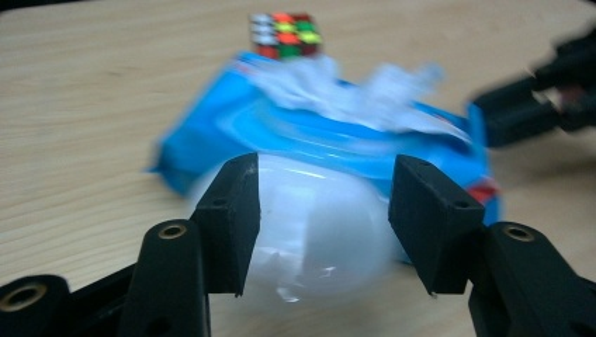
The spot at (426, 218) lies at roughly 0.081m from the camera.
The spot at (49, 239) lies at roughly 0.202m from the camera.
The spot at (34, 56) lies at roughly 0.337m from the camera.
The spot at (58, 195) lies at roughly 0.223m from the camera.
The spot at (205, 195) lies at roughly 0.078m from the camera.
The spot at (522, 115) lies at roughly 0.186m from the camera.
